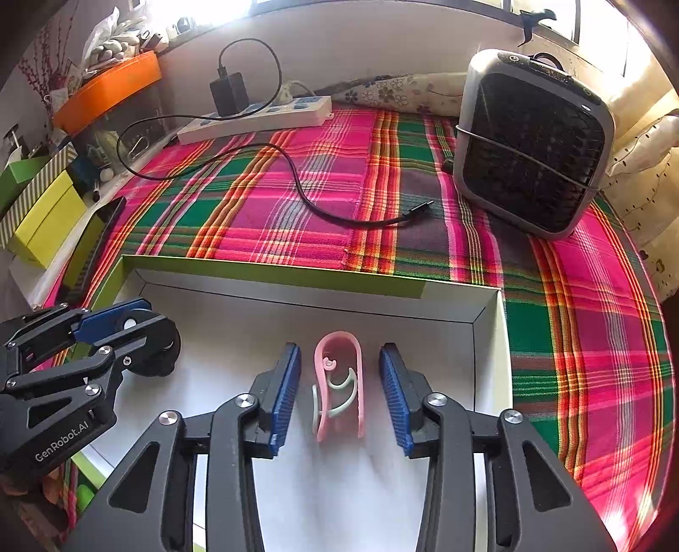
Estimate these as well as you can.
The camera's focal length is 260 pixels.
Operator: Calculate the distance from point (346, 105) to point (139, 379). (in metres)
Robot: 0.432 metres
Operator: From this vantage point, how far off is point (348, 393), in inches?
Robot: 4.6 inches
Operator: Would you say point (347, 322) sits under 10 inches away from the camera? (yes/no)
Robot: yes
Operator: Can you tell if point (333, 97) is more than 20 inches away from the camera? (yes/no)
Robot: no
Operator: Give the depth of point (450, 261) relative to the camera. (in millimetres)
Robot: 159 millimetres
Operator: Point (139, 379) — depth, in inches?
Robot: 4.9 inches
